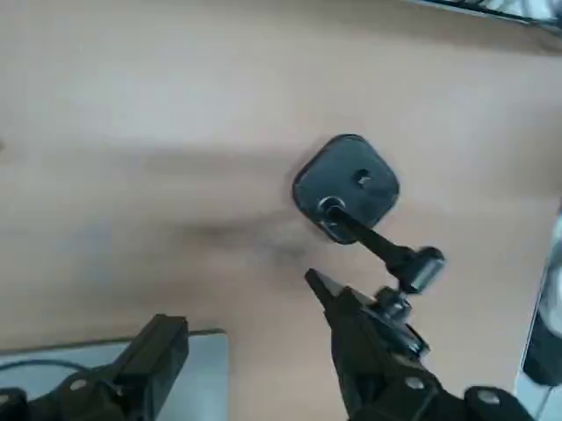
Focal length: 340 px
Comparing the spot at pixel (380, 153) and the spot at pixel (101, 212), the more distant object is the spot at pixel (380, 153).
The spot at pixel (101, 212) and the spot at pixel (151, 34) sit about 20.4 cm from each other.
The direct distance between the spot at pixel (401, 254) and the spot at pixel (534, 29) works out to 44.3 cm.
